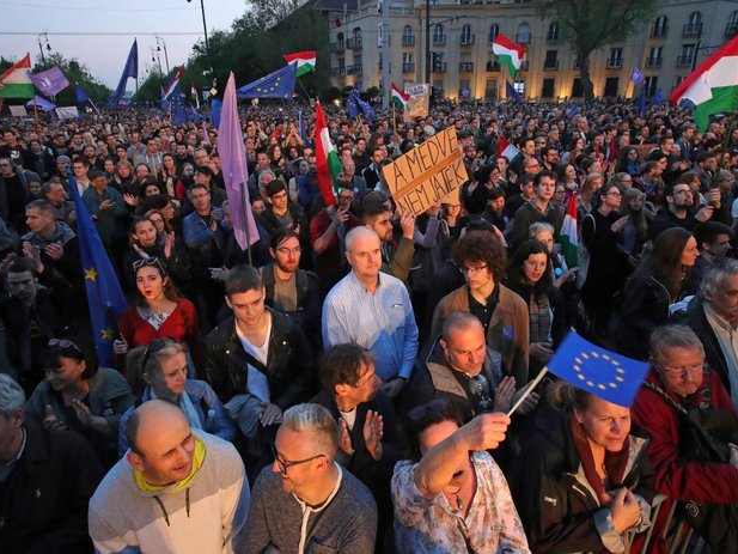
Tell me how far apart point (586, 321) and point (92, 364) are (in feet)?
14.7

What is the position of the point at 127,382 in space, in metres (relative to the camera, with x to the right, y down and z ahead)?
(-1.59, 0.69, 3.26)

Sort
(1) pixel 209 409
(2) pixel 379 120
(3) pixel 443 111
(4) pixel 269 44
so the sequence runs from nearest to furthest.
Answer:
(1) pixel 209 409 → (2) pixel 379 120 → (3) pixel 443 111 → (4) pixel 269 44

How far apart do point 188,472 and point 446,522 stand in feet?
3.62

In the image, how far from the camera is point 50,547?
7.81ft

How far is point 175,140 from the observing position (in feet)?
47.6

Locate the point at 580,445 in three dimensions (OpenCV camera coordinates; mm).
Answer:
(918, 731, 2123)

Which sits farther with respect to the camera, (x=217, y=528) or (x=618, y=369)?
(x=217, y=528)

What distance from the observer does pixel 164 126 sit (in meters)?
18.2

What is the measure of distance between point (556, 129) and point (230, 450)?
15380mm

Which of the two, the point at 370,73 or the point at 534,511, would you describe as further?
the point at 370,73

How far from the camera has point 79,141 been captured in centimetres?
1296

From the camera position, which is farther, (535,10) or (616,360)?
(535,10)

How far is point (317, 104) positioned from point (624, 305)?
177 inches

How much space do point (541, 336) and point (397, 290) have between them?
1176mm

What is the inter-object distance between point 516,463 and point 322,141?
485 centimetres

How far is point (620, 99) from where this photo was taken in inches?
1894

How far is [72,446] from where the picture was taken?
2.50m

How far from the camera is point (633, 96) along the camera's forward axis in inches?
2173

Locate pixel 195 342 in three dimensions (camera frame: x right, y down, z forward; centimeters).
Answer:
(-137, 52, 389)

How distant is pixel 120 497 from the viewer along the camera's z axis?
210 centimetres

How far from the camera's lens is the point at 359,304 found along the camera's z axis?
3495 mm

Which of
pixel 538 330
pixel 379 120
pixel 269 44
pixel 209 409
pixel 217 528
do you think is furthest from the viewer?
pixel 269 44
